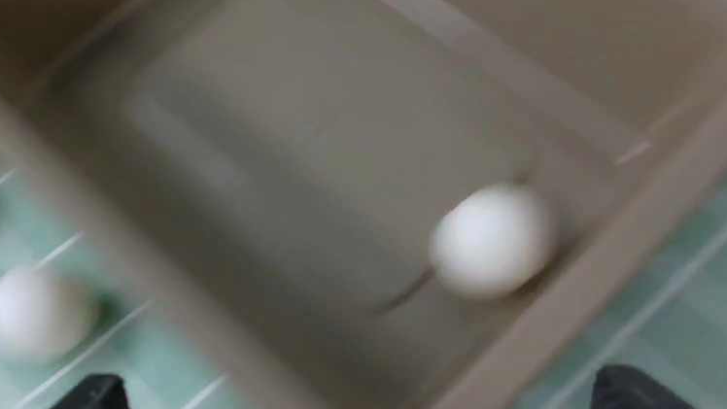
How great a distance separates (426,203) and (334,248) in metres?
0.044

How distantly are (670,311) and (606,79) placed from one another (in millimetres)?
97

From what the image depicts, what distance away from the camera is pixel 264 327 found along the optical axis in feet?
1.157

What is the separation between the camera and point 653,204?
0.274m

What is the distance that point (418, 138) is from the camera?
1.294 ft

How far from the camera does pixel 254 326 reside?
0.347 m

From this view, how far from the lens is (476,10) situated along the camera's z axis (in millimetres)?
402

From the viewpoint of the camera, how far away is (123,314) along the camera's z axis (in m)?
0.367

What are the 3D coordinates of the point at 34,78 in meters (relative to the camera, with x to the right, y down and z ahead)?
(-0.159, -0.061, 0.422)

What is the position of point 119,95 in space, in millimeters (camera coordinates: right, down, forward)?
(-116, -52, 415)

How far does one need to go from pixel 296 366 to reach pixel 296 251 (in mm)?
56

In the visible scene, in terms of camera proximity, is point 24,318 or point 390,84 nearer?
point 24,318

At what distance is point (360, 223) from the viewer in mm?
376

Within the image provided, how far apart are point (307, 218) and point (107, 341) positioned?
0.098 meters

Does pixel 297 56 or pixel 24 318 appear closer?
pixel 24 318

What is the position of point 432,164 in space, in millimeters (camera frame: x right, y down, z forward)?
(30, -17, 387)

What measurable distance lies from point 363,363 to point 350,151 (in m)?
0.098

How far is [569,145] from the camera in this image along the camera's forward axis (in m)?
0.388

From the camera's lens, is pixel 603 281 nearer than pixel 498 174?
Yes

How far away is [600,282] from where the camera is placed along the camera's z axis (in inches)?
10.40

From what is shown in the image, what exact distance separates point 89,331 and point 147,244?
0.333ft

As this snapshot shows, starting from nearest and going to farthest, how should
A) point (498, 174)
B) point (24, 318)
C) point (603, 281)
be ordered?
point (603, 281)
point (24, 318)
point (498, 174)

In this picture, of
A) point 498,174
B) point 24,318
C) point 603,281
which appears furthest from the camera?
point 498,174
